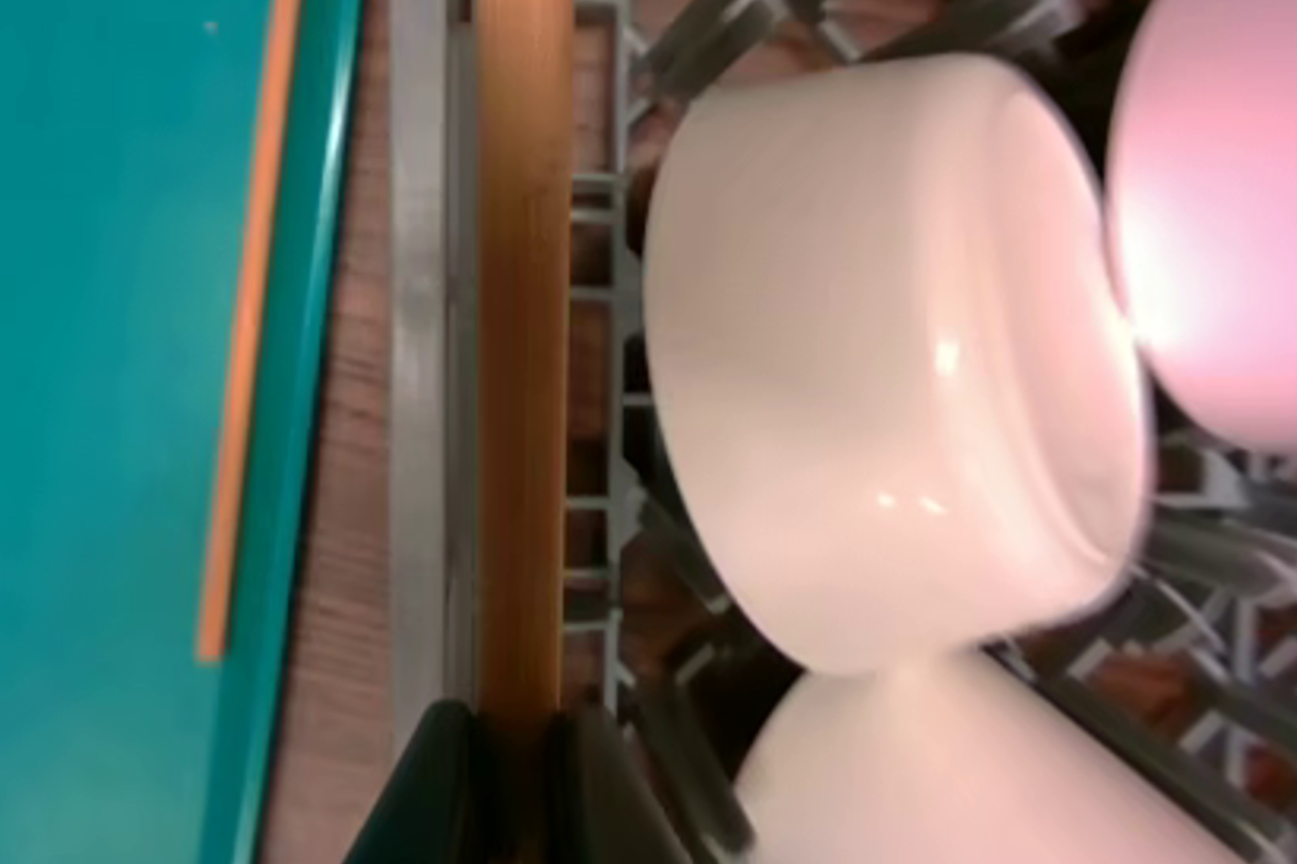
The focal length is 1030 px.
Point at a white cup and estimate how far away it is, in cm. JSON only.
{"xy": [896, 368], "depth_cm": 14.9}
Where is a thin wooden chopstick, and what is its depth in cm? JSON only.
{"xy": [279, 52], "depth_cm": 25.8}
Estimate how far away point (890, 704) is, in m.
0.19
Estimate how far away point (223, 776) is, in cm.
27.5
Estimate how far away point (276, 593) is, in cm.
26.5
